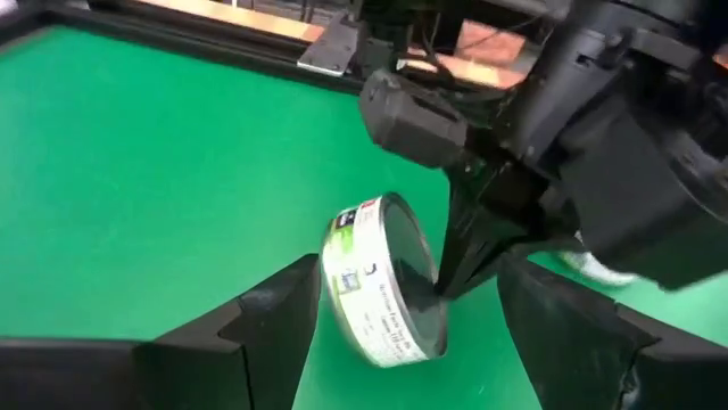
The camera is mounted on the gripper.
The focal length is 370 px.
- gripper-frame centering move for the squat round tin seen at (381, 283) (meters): left 0.004, down 0.024
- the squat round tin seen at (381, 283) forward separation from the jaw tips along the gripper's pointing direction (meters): 0.034
